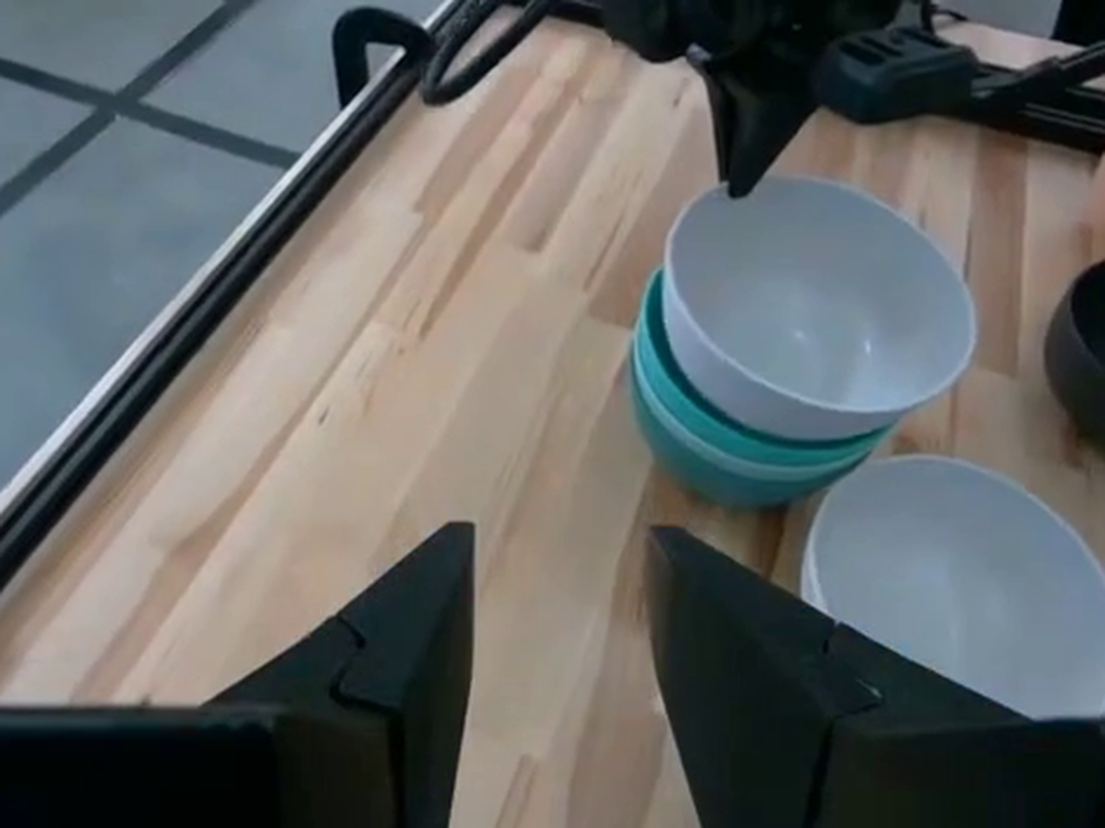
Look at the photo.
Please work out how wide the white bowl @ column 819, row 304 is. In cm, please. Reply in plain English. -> For the white bowl @ column 819, row 304, the width is 15.0 cm.
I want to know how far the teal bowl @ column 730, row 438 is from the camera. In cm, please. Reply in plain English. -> The distance from the camera to the teal bowl @ column 730, row 438 is 38.7 cm.
